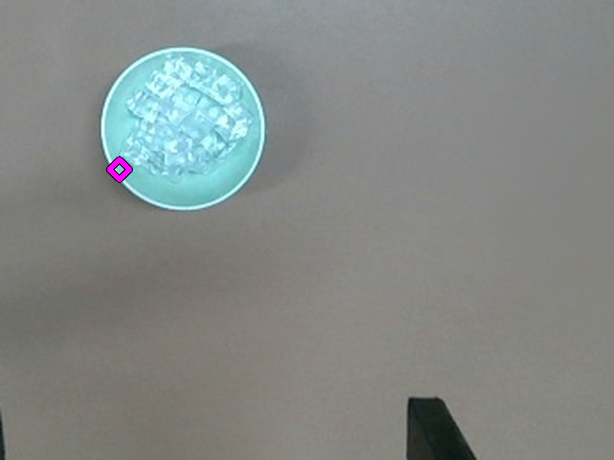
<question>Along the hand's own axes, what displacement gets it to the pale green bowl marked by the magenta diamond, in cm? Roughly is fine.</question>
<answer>9 to the left, then 1 up, then 41 forward</answer>
